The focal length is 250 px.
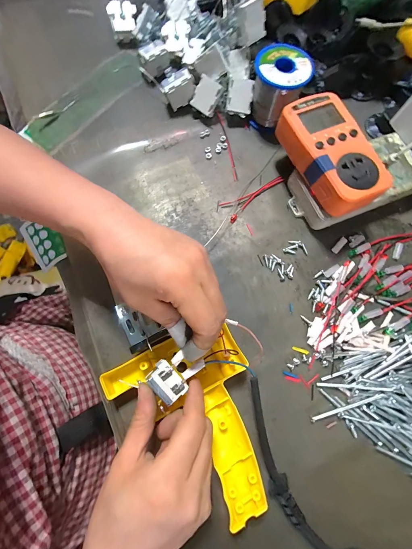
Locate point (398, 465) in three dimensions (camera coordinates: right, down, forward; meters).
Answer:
(0.186, 0.185, 0.238)

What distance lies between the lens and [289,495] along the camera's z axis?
212 millimetres

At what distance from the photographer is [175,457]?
0.159 metres

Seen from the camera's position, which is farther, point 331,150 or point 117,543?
point 331,150

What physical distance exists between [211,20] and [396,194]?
328 millimetres

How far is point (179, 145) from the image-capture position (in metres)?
0.316

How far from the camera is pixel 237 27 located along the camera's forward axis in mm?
298

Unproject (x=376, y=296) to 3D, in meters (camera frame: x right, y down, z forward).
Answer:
(0.190, 0.024, 0.274)

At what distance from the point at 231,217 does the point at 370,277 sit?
17.2 cm

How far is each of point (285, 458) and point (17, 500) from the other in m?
0.227

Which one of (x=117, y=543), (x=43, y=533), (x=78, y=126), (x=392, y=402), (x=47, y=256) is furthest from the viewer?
(x=78, y=126)

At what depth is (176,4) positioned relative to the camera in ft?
1.068

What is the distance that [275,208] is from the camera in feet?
0.980

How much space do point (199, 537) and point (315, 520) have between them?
10.3cm

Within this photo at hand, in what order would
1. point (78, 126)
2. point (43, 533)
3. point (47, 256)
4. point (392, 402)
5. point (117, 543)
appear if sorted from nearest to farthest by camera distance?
point (117, 543)
point (43, 533)
point (392, 402)
point (47, 256)
point (78, 126)

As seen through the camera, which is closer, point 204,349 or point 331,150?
point 204,349

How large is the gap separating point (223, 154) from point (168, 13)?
0.673 feet

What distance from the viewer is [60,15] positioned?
0.367 m

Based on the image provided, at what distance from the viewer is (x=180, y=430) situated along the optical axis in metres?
0.170

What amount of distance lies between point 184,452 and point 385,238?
0.308 meters

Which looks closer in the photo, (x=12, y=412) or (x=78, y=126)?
(x=12, y=412)

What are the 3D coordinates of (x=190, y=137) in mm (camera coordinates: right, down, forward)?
(-21, -179, 320)

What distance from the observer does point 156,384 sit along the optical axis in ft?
0.640
